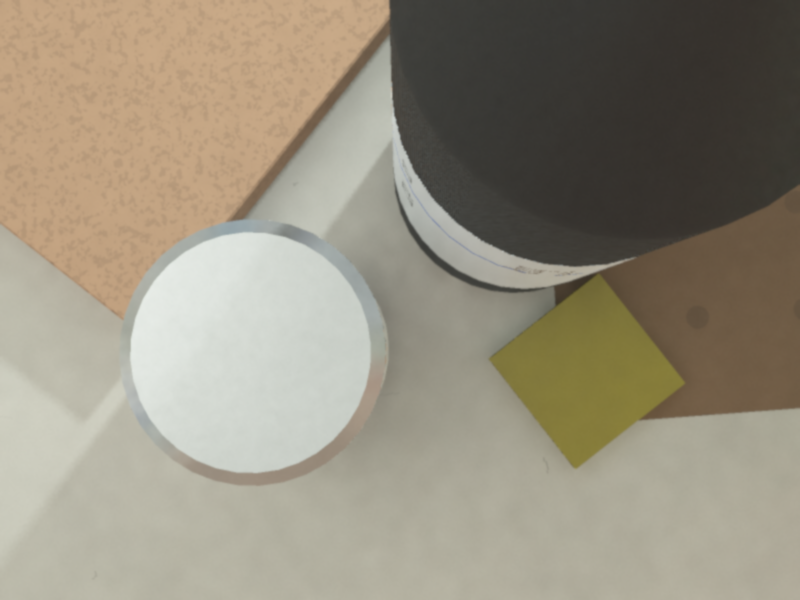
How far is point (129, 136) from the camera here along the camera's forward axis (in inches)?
16.53

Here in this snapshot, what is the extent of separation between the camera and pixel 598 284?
0.434 metres

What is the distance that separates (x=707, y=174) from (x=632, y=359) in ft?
0.808

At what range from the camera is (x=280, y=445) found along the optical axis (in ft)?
1.078

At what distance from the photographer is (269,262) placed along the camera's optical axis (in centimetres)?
33.0

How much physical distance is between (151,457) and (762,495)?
22.3 centimetres

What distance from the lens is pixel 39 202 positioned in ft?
1.375

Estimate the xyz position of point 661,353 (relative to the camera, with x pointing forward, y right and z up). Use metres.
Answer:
(0.433, 0.094, -0.019)

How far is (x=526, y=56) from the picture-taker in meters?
0.181

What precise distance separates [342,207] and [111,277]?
87 mm

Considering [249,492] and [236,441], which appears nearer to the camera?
[236,441]

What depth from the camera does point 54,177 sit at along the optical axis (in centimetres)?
41.9

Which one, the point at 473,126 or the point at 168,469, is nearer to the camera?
the point at 473,126

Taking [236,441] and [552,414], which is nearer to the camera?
[236,441]

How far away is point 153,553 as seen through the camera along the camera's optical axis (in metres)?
0.437

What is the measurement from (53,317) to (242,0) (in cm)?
13.4

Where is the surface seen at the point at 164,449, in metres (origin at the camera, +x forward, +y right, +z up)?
(0.332, -0.065, -0.041)
